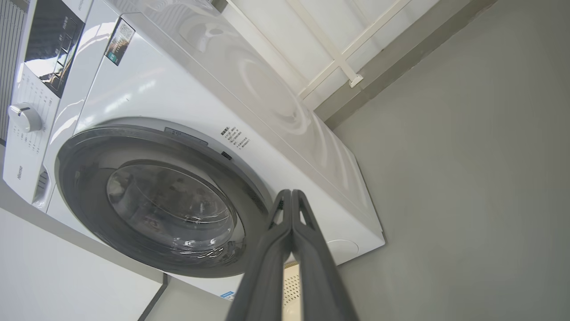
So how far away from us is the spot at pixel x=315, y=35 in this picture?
Roughly 37.6 inches
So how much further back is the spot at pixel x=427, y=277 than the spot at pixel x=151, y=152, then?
Roughly 2.7 inches
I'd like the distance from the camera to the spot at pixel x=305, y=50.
Roughly 40.5 inches
